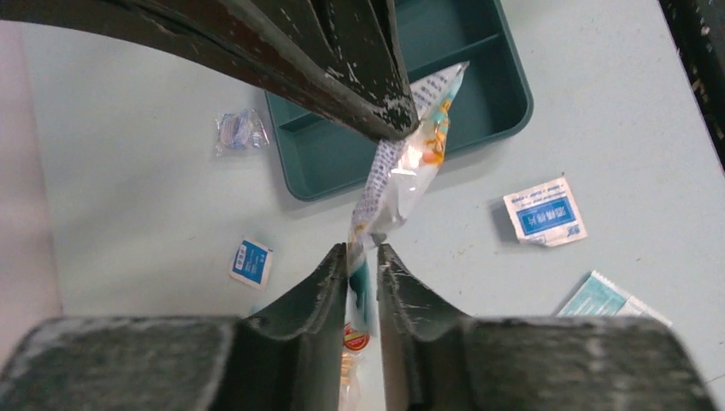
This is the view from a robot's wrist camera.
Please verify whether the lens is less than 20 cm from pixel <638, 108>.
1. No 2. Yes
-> 1
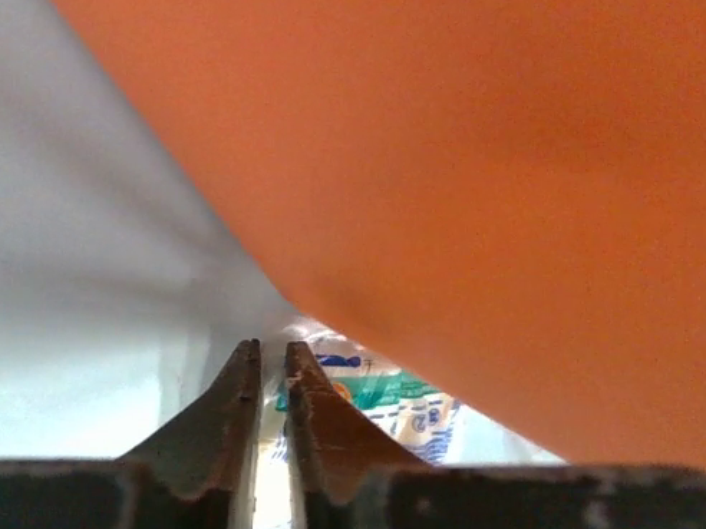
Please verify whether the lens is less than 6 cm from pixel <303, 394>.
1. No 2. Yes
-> 1
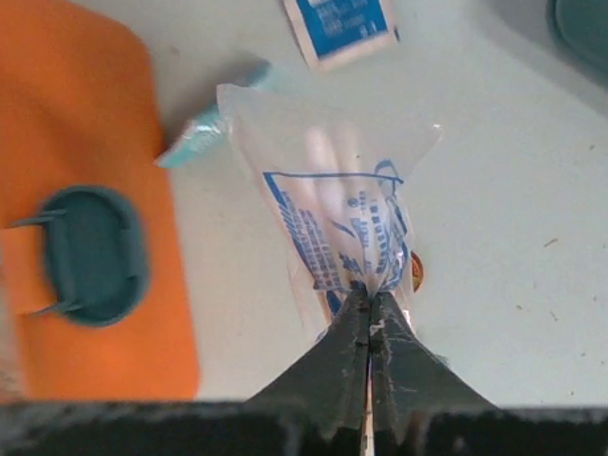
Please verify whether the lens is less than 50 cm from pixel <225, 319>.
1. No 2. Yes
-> 2
